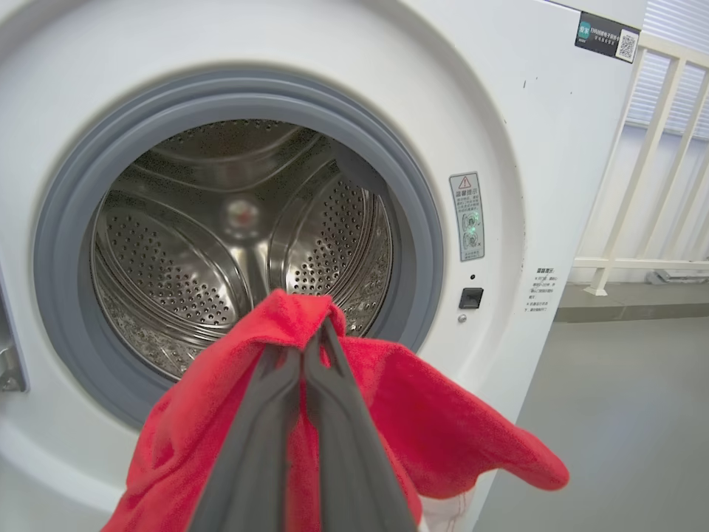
Please determine whether the spot at pixel (68, 49) is closer to the camera than the spot at pixel (18, 275). Answer yes or no. Answer: yes
Is the spot at pixel (643, 380) less than 20 inches away from where the picture was taken? Answer yes or no. Answer: no
Out of the spot at pixel (10, 267) and the spot at pixel (496, 35), which is closer in? Answer: spot at pixel (10, 267)
what is distance of the spot at pixel (641, 434) to the camera
(Unit: inches) Number only. Answer: 36.5
Taking 6.1 inches as the threshold, is the spot at pixel (28, 228) beyond it from the camera? Answer yes or no. Answer: yes
What distance separates the spot at pixel (68, 49) from the spot at pixel (641, 434), in inches? Number only. Answer: 49.0
